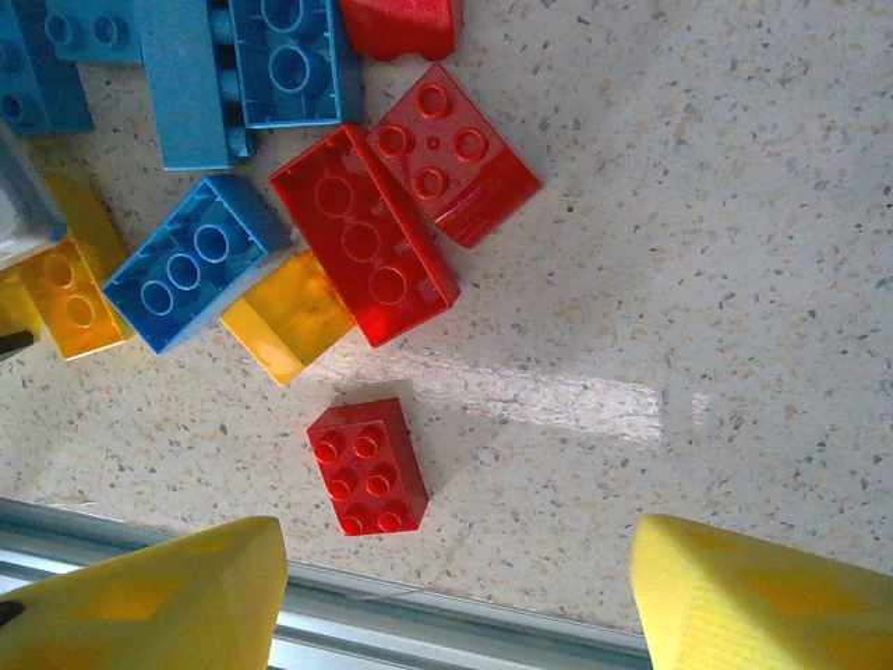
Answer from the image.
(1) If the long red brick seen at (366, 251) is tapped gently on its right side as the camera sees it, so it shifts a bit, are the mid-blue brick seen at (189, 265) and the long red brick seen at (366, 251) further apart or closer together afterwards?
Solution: closer together
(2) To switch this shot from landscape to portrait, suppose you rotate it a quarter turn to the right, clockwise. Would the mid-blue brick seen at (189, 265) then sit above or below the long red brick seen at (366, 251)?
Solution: above
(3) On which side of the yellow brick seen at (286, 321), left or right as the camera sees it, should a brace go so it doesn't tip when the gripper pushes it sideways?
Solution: left
